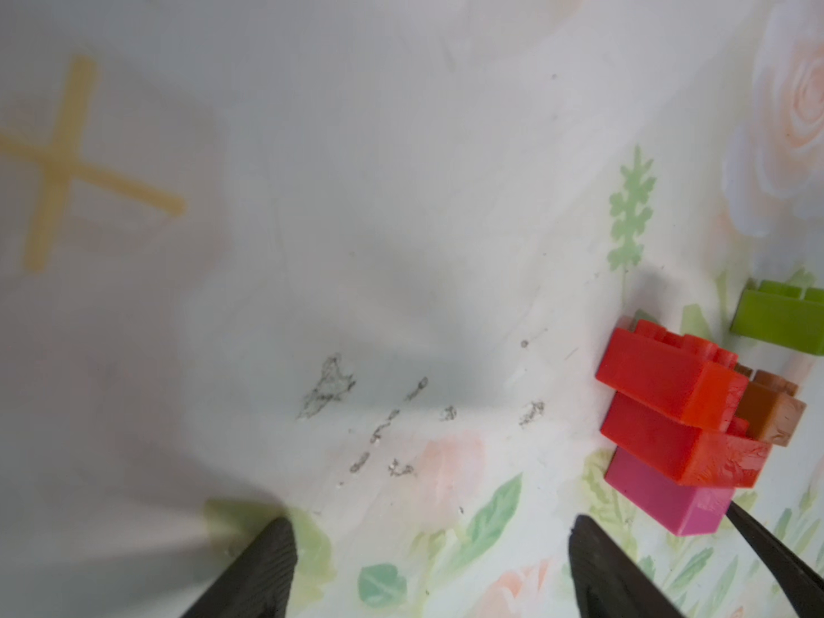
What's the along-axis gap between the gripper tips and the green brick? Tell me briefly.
Looks like 0.079m.

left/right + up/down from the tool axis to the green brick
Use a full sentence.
Move 0.154m right and 0.020m up to align with the green brick.

